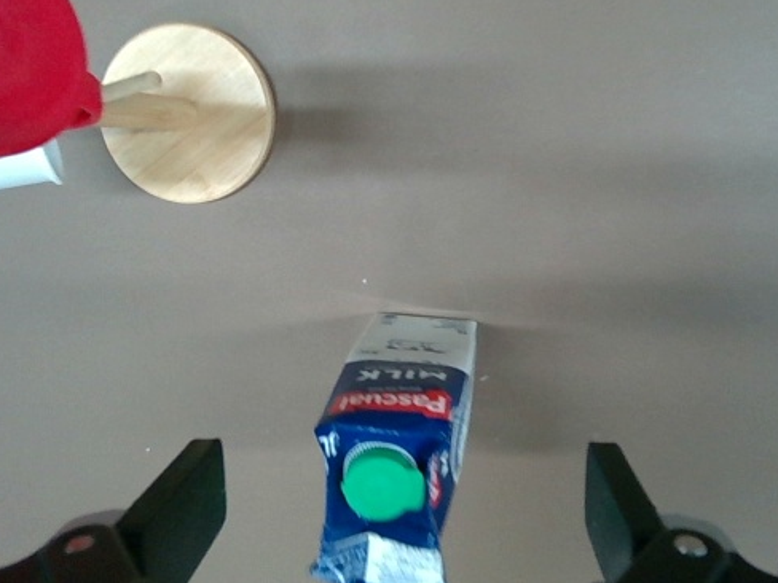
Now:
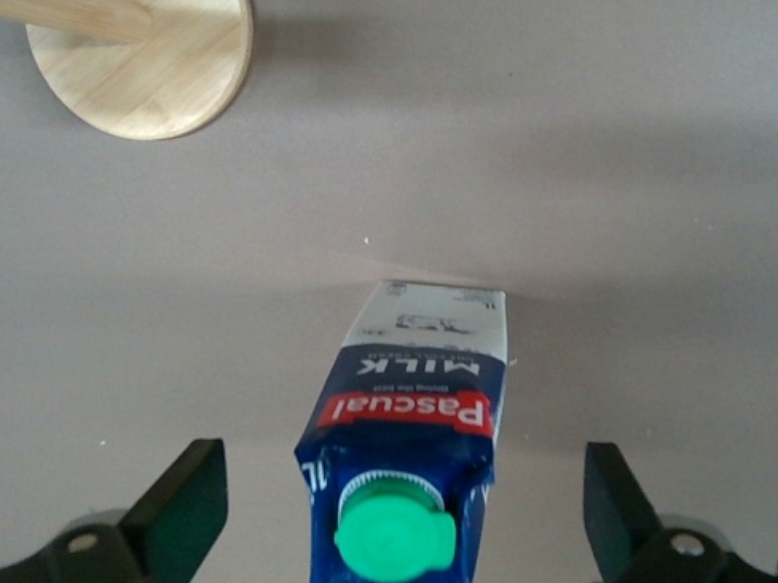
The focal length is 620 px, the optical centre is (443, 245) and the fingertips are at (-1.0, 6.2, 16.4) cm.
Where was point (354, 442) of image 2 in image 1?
[355, 425]
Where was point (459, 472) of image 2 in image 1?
[427, 443]
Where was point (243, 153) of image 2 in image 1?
[266, 213]
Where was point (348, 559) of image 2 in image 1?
[350, 502]
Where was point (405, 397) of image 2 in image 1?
[391, 395]
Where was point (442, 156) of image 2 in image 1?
[425, 214]
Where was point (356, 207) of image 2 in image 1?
[356, 255]
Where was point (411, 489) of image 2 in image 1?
[394, 454]
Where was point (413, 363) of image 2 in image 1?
[398, 373]
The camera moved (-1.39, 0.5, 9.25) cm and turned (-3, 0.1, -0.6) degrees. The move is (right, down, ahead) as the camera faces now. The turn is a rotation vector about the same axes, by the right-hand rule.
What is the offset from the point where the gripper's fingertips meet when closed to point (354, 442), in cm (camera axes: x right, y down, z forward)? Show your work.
Same point in image 1: (355, 425)
Lens distortion: small
Corrected for the turn = (355, 425) rotated by (3, -0.1, 0.6) degrees = (353, 389)
Shift in y = 389 - 442 = -53 px
Pixels from centre = 389 - 245 = 144 px
Depth = (focal length * move down - pixels from centre * move ahead) / shift = (620 * 0.5 - 144 * 9.25) / (-53) = (310 - 1332) / (-53) = -1022 / (-53) = 19.3 cm
Right of the camera = (x - centre x) * depth / focal length = (354 - 443) * 19.3 / 620 = -2.8 cm
Down from the camera = (y - centre y) * depth / focal length = (442 - 245) * 19.3 / 620 = 6.1 cm
From the fingertips = (right, down, depth) - fingertips = (-2.8, 6.1, 19.3) - (-1.0, 6.2, 16.4) = (-1.8, -0.1, 2.9) cm
Between the fingers? no
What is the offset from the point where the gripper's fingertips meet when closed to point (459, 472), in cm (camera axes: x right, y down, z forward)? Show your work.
Same point in image 1: (427, 443)
Lens distortion: small
Corrected for the turn = (427, 443) rotated by (3, -0.1, 0.6) degrees = (424, 408)
Shift in y = 408 - 472 = -64 px
Pixels from centre = 408 - 245 = 163 px
Depth = (focal length * move down - pixels from centre * move ahead) / shift = (620 * 0.5 - 163 * 9.25) / (-64) = (310 - 1507.75) / (-64) = -1197.75 / (-64) = 18.7 cm
Right of the camera = (x - centre x) * depth / focal length = (459 - 443) * 18.7 / 620 = 0.5 cm
Down from the camera = (y - centre y) * depth / focal length = (472 - 245) * 18.7 / 620 = 6.8 cm
From the fingertips = (right, down, depth) - fingertips = (0.5, 6.8, 18.7) - (-1.0, 6.2, 16.4) = (1.5, 0.6, 2.3) cm
Between the fingers? no
